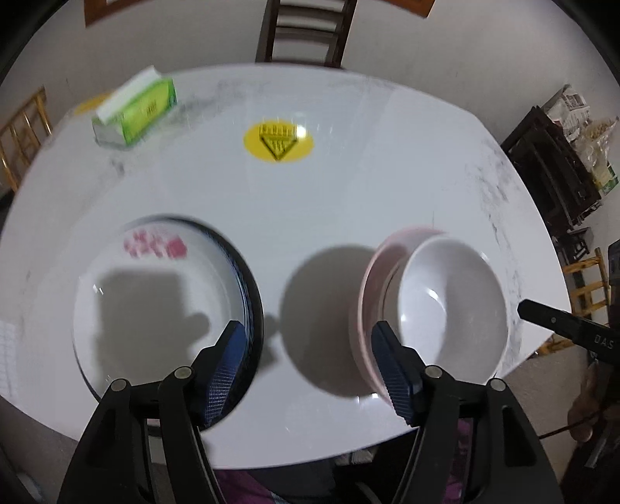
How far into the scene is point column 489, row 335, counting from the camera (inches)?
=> 6.0 in
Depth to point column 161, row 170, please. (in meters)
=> 0.253 m
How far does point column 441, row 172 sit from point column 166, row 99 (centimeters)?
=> 49.1 cm
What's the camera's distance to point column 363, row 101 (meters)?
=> 0.399 m
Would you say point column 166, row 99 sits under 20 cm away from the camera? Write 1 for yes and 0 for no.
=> 0
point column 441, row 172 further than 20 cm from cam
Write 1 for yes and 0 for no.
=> 1
